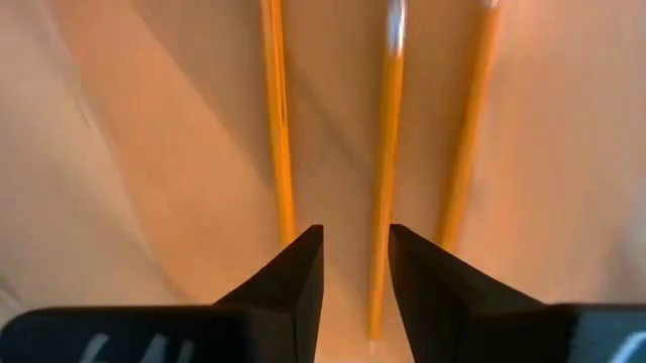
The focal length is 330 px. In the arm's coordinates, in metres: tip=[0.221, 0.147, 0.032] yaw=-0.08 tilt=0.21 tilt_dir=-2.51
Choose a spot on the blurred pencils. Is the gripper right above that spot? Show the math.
Blurred pencils: pixel (387, 131)
Going straight down, the gripper lands at: (364, 183)
Offset right in the picture ≈ 0.008 m
Offset up in the picture ≈ 0.025 m
Picture right, in the arm's axes = (cos(yaw), sin(yaw)) = (cos(-0.08), sin(-0.08)) = (0.997, -0.080)
Picture up, in the arm's axes = (-sin(yaw), cos(yaw)) = (0.080, 0.997)
Move = offset right × picture right + offset up × picture up = 0.008 × (0.997, -0.080) + 0.025 × (0.080, 0.997) = (0.010, 0.024) m
New position = tip + move = (0.221, 0.147) + (0.010, 0.024) = (0.231, 0.171) m
Distance to move = √(0.010² + 0.024²) = 0.026 m
Lined up (within 0.02 m)? 0.026 ≥ 0.02, so no
